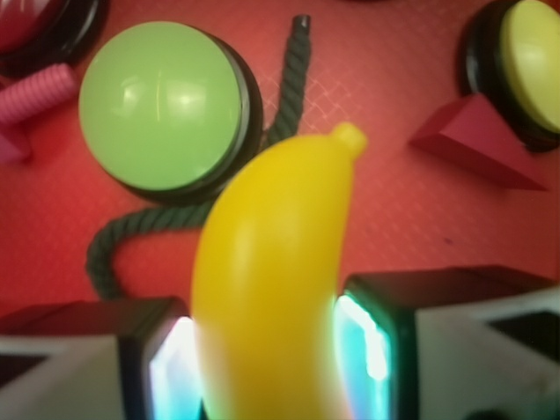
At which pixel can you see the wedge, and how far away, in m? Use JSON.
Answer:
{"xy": [470, 143], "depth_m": 0.124}

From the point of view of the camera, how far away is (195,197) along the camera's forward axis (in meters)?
0.142

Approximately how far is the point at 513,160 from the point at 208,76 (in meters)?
0.138

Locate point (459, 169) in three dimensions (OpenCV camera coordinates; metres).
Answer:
(0.097, -0.022, 0.156)

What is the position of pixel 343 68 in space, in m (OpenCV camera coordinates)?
(0.033, -0.073, 0.150)

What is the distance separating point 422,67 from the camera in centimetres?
15.0

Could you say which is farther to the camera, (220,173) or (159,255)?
(159,255)

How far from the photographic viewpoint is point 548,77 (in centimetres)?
12.0

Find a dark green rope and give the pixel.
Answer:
[290,86]

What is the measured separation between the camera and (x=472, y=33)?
0.454ft

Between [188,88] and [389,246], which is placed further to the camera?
[389,246]

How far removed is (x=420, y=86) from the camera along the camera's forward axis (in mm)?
151

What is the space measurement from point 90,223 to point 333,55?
6.33 inches

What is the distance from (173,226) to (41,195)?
8.3 centimetres

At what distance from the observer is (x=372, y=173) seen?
0.511 feet

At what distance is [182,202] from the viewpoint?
145 mm

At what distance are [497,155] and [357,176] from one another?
2.48 inches

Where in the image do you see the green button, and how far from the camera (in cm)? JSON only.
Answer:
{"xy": [158, 104], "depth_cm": 11.6}

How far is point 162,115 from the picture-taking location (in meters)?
0.116
